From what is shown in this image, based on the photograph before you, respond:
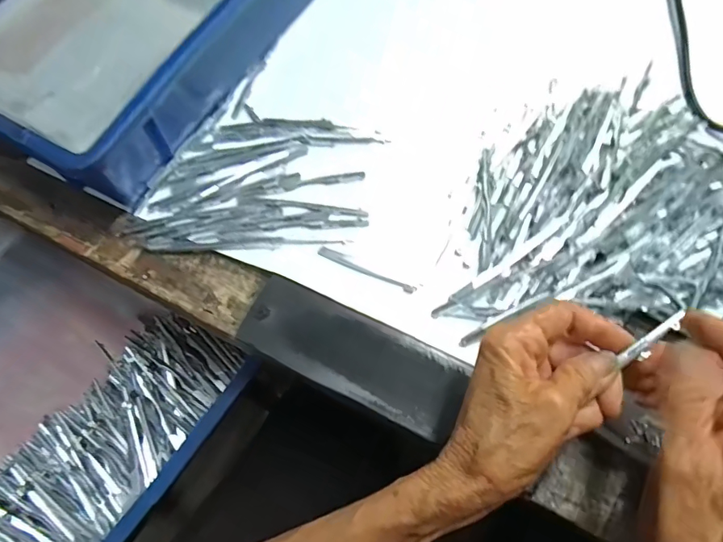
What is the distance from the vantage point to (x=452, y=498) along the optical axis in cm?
21.7

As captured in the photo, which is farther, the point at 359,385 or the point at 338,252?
the point at 338,252

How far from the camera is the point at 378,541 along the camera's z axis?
0.742 feet

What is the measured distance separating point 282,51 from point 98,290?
31.4 centimetres

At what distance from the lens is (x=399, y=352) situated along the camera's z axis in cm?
31.6

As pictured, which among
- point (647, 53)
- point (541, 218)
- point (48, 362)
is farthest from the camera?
point (48, 362)

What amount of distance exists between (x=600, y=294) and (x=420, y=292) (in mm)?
127

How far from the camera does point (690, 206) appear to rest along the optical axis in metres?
0.344

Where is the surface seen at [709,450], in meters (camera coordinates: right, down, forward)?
(0.152, 0.078, 0.205)

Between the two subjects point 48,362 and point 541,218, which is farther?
point 48,362

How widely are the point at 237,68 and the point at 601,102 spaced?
0.317 m

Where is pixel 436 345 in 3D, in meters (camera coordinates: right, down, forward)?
(0.051, 0.051, 0.322)

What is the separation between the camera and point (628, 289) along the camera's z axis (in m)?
0.337

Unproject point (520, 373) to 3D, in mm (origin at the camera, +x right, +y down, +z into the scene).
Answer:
(76, 49, 225)

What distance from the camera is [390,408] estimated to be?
300mm

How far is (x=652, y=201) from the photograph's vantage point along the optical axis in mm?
345

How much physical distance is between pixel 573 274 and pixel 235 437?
34.1 cm

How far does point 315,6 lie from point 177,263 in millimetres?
299

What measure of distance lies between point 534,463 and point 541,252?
0.557 feet

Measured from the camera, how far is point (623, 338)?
0.241m

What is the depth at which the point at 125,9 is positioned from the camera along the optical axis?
0.445 metres

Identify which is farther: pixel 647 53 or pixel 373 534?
pixel 647 53

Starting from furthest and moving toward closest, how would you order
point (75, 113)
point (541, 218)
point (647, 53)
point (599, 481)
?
point (647, 53)
point (75, 113)
point (541, 218)
point (599, 481)
